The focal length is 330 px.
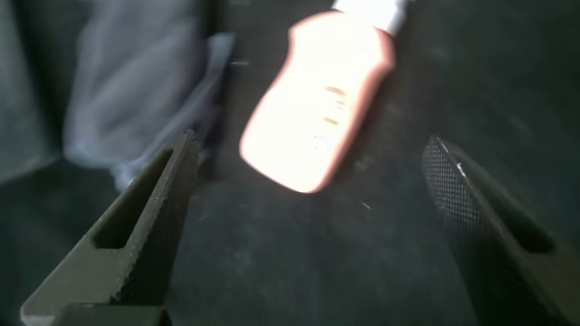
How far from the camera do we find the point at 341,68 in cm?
16.4

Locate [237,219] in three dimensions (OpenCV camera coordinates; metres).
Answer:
(-0.037, 0.040, 0.230)

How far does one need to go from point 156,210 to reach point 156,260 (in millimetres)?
13

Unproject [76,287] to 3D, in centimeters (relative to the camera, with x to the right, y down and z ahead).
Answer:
(-4.4, 2.6, 6.6)

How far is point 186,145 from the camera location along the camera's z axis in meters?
0.112

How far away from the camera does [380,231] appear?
0.652 ft

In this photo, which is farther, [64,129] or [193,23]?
[64,129]

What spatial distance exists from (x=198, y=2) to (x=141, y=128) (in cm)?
7.9

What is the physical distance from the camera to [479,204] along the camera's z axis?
9.3 cm

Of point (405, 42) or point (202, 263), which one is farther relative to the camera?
point (202, 263)

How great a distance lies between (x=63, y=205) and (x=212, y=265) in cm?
15.3

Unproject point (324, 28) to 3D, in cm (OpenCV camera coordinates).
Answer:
(1.7, -6.7, 16.4)

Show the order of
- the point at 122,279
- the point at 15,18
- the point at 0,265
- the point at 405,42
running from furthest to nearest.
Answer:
the point at 0,265 → the point at 15,18 → the point at 405,42 → the point at 122,279

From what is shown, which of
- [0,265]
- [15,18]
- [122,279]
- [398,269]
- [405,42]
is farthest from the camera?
[0,265]

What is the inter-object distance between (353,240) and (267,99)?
0.101 m

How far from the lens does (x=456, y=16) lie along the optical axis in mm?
165

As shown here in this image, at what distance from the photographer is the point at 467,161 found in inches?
4.21

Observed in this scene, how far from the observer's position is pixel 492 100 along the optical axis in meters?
0.167

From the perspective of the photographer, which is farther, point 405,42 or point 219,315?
point 219,315

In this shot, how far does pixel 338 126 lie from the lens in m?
0.172

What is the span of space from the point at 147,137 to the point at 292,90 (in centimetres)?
8.7

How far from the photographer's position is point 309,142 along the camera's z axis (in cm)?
17.2

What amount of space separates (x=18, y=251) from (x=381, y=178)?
0.355 metres
